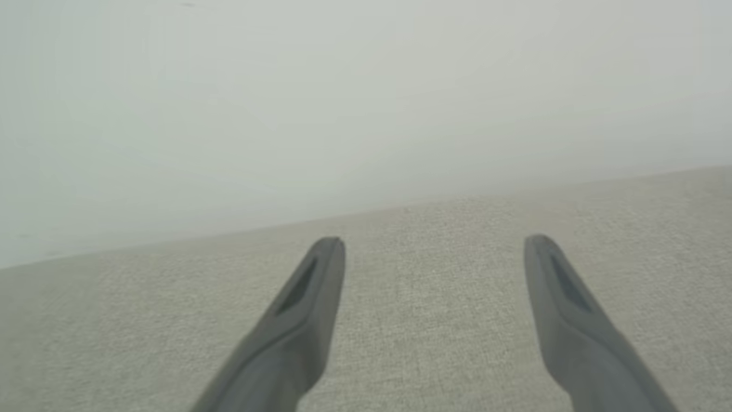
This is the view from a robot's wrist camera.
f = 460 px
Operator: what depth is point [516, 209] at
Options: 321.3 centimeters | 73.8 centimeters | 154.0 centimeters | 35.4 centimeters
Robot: 35.4 centimeters
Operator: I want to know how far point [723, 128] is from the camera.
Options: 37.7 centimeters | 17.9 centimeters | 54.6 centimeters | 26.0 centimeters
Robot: 54.6 centimeters
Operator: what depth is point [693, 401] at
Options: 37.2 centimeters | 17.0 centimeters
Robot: 17.0 centimeters
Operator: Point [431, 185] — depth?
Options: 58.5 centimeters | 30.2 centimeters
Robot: 58.5 centimeters
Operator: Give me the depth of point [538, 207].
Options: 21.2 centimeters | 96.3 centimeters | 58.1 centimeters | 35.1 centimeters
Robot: 35.1 centimeters
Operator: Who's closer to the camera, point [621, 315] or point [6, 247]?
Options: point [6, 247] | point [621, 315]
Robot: point [621, 315]
